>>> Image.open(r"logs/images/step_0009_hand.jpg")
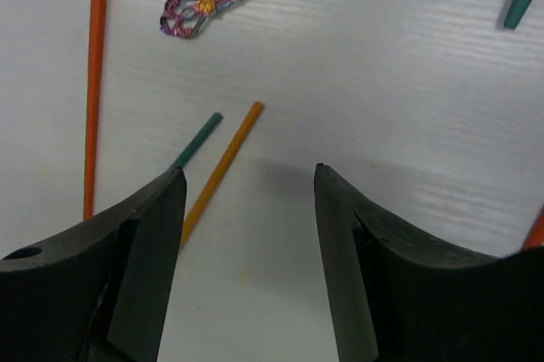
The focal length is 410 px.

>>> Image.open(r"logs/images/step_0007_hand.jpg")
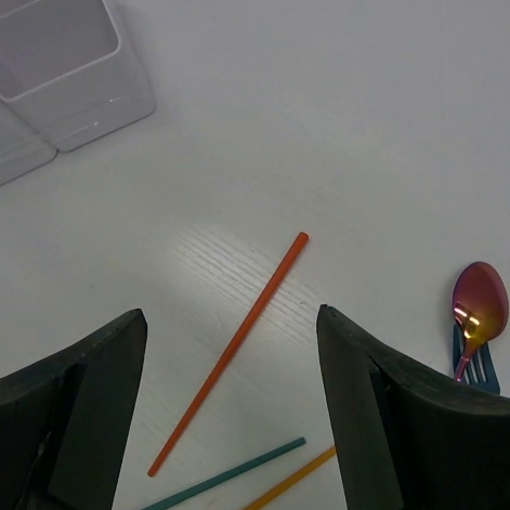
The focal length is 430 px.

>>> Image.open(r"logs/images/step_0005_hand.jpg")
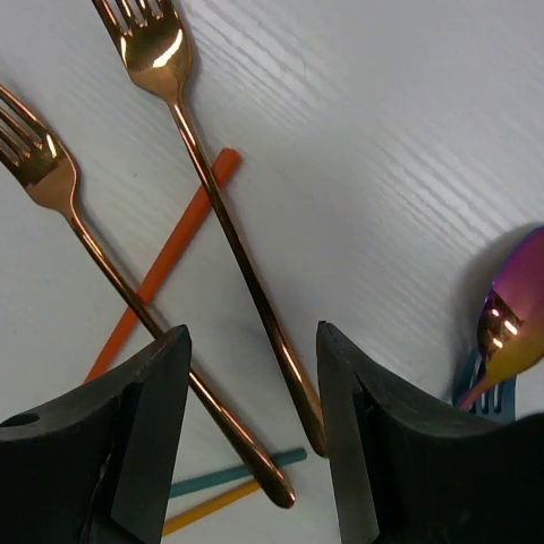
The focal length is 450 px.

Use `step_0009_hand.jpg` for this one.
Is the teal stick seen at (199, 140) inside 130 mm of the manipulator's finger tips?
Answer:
Yes
